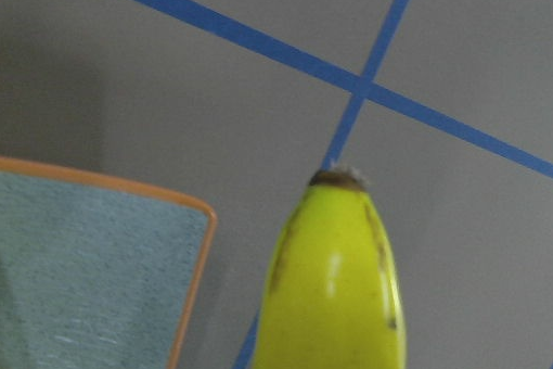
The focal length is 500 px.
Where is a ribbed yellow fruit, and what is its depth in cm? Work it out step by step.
Pixel: (330, 353)
Opposite edges: (264, 294), (399, 294)
Size in pixels = 399 - 264 = 135 px
True size ≈ 3.2 cm
Depth = focal length × true size / size in pixels = 500 × 3.2 / 135 = 11.9 cm
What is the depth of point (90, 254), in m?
0.199
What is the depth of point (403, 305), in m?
0.387
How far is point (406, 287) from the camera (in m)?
0.379
